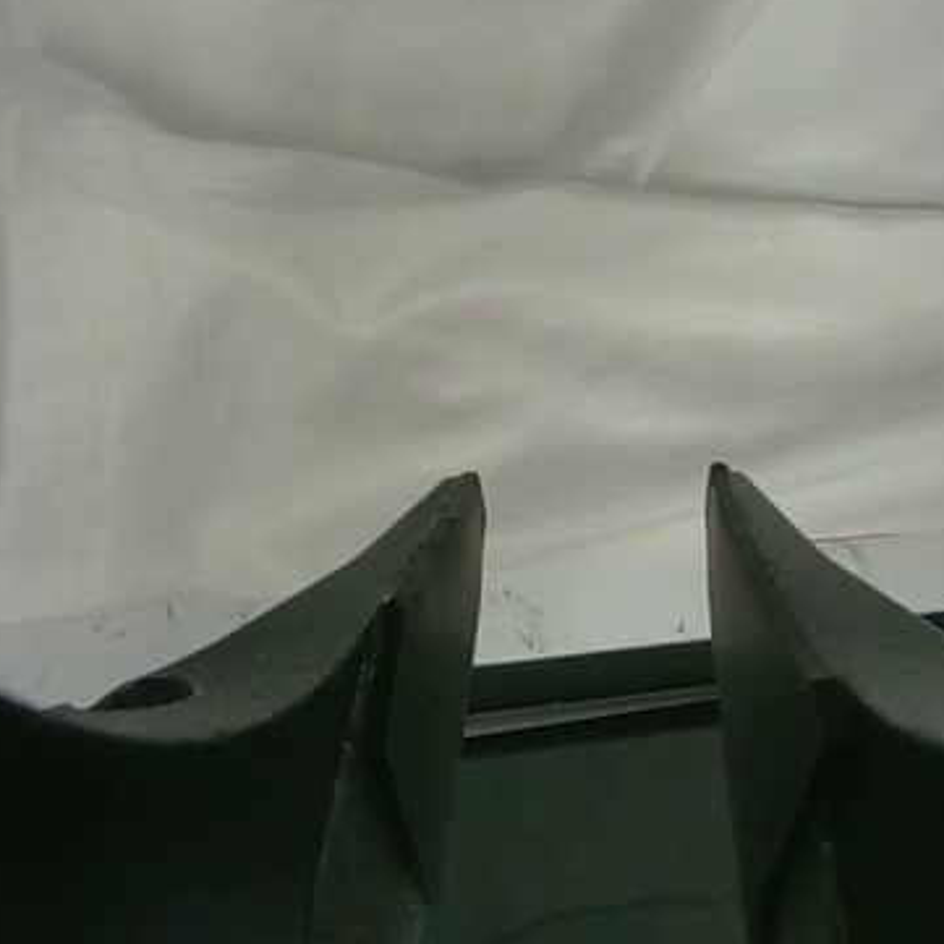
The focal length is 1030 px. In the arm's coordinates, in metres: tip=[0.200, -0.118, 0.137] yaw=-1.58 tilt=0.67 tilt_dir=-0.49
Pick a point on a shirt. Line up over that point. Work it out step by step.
Shirt: at (665, 257)
Spot straight below the gripper: (418, 301)
Error right in the image ≈ 0.070 m
Error up in the image ≈ 0.007 m
Image right, in the arm's axes = (cos(yaw), sin(yaw)) = (cos(-1.58), sin(-1.58)) = (-0.009, -1.000)
Image up, in the arm's axes = (-sin(yaw), cos(yaw)) = (1.000, -0.009)
Move = error right · image right + error up · image up = 0.070 · (-0.009, -1.000) + 0.007 · (1.000, -0.009) = (0.006, -0.070) m
Goal = tip + move = (0.200, -0.118) + (0.006, -0.070) = (0.206, -0.188) m
Distance to move = √(0.006² + (-0.070)²) = 0.070 m
Lined up before moving (within 0.02 m)? 0.070 ≥ 0.02, so no
